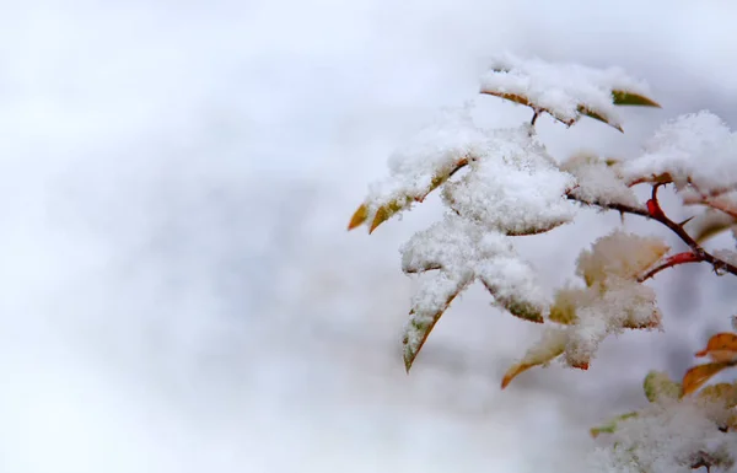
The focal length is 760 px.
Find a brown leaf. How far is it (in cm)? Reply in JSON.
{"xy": [538, 355], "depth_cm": 19.6}
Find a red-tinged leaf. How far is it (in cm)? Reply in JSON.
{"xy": [631, 100], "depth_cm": 22.3}
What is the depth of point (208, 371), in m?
0.29
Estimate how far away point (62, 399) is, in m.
0.26
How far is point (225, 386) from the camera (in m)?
0.28
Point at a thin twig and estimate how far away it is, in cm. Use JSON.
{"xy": [672, 226], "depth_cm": 20.3}
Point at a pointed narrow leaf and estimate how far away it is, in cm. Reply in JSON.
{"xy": [429, 313], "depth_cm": 17.9}
